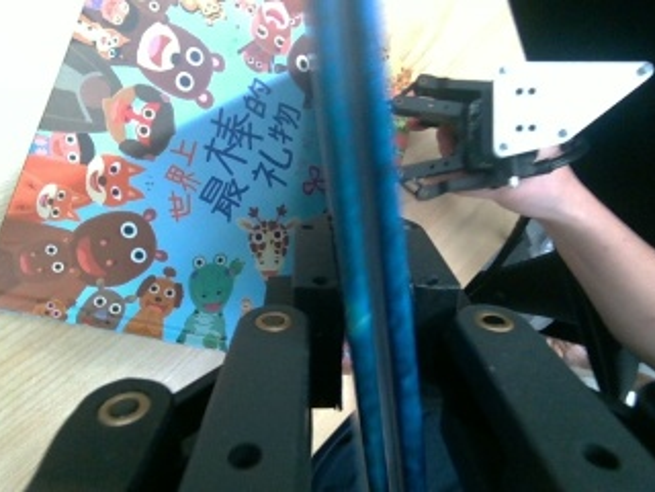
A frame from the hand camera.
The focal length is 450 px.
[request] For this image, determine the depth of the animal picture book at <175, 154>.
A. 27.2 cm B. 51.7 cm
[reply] A
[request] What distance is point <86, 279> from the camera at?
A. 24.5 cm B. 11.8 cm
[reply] A
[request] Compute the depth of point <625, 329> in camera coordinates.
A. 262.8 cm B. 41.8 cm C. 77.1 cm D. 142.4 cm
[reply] B
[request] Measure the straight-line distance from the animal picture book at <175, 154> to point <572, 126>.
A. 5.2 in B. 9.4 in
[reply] B
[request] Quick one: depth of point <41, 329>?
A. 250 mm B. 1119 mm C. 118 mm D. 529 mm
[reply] A
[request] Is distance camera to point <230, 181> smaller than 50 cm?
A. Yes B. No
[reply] A
